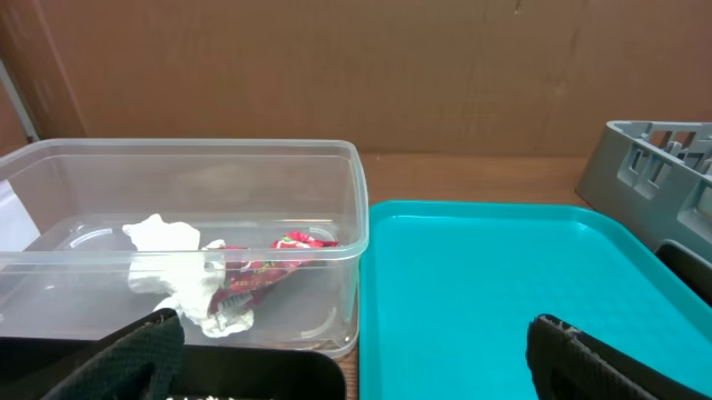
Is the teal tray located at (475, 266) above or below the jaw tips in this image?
above

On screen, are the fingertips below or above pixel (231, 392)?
above

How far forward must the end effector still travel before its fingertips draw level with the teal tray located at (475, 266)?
23.4 cm

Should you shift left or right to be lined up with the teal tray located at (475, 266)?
right

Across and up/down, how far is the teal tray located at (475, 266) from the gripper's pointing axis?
12.1 cm right; 15.1 cm down

